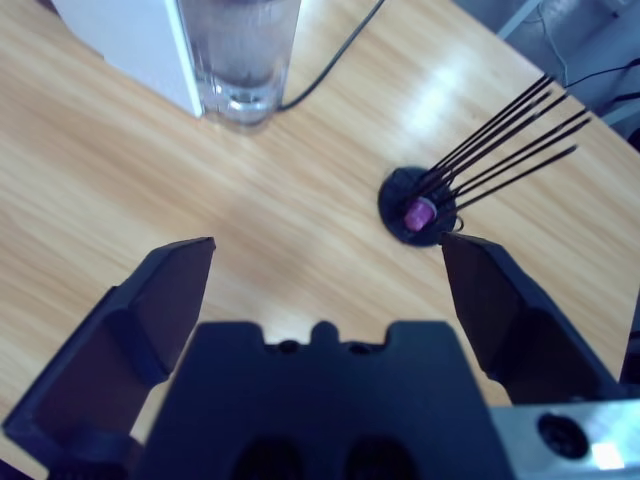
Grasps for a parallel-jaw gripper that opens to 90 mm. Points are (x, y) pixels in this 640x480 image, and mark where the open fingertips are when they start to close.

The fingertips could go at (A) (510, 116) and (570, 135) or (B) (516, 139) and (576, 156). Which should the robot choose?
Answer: B

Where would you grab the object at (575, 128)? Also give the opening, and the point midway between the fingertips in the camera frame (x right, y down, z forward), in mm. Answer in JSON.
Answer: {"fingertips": [[529, 129], [550, 162]], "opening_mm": 32, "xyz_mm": [173, -88, 240]}

